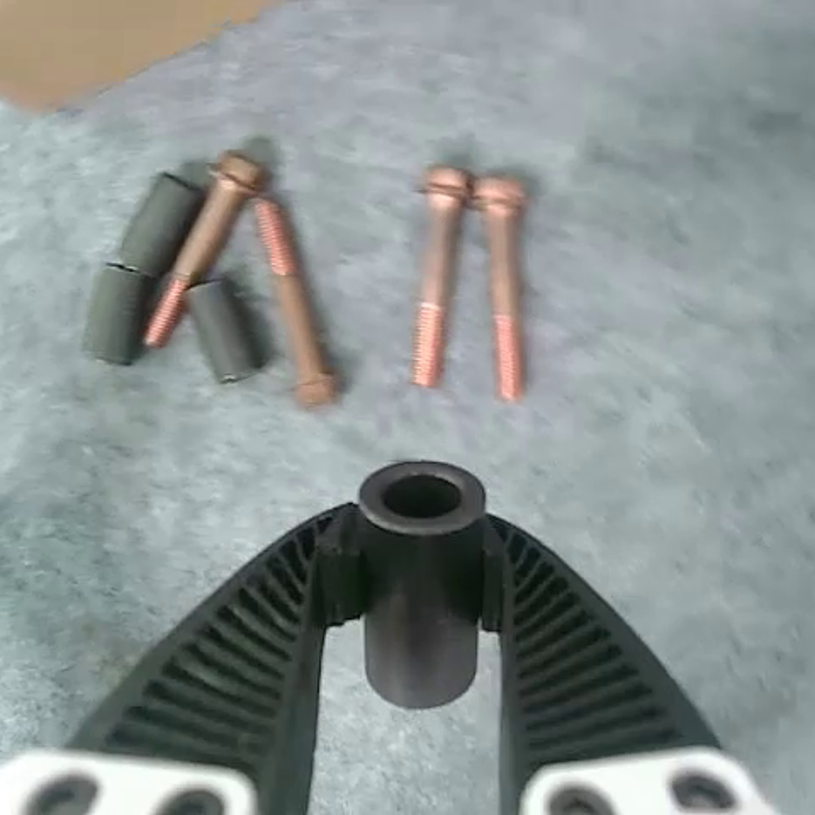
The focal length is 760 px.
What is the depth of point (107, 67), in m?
0.262
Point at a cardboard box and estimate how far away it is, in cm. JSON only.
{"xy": [38, 51], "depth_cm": 23.8}
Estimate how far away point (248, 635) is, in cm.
9.8
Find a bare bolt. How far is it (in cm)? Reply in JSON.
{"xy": [238, 177], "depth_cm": 26.0}
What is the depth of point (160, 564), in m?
0.293
